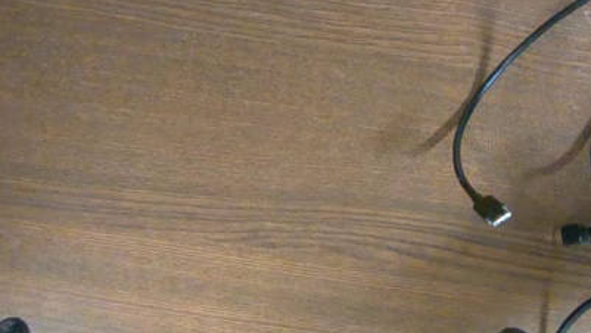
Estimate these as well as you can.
what is distance of the spot at (416, 37) to the camera
(in cm)

40.6 centimeters

Please estimate how far the spot at (560, 264) lies from the spot at (515, 27). (in cm)

19.9 centimeters

Say the depth of the spot at (464, 267). (in cm)

39.3 centimeters

